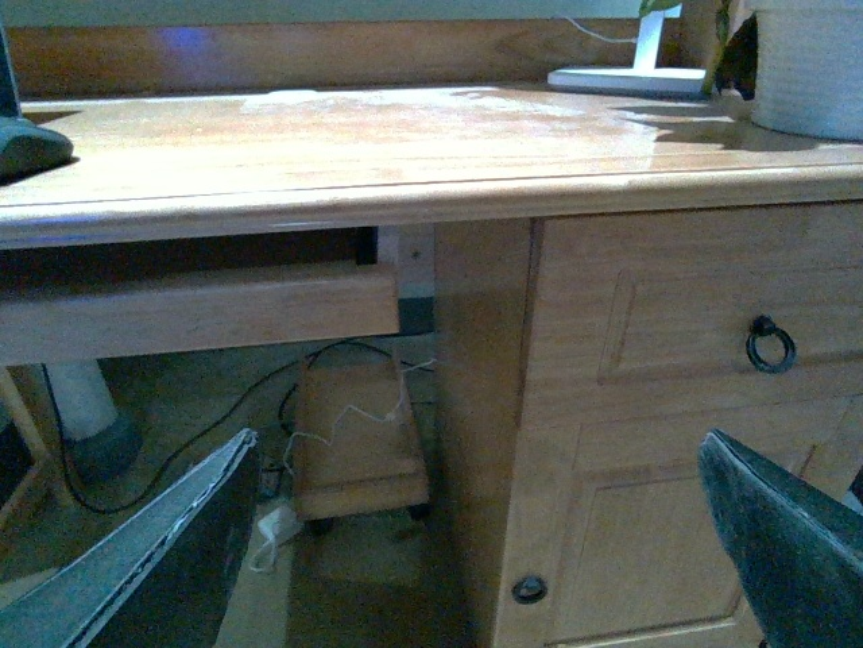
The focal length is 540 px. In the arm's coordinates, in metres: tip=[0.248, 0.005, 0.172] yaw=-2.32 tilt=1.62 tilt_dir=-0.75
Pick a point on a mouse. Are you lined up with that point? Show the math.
Mouse: at (27, 145)
Spot straight below the gripper: (473, 530)
Error right in the image ≈ -0.279 m
Error up in the image ≈ 0.295 m
Image right, in the arm's axes = (cos(yaw), sin(yaw)) = (cos(-2.32), sin(-2.32)) = (-0.681, -0.732)
Image up, in the arm's axes = (-sin(yaw), cos(yaw)) = (0.732, -0.681)
Move = error right × image right + error up × image up = -0.279 × (-0.681, -0.732) + 0.295 × (0.732, -0.681) = (0.406, 0.003) m
Target = tip + move = (0.248, 0.005) + (0.406, 0.003) = (0.654, 0.008) m
Length of the move = √(0.406² + 0.003²) = 0.406 m
Lined up (within 0.02 m)? 0.406 ≥ 0.02, so no
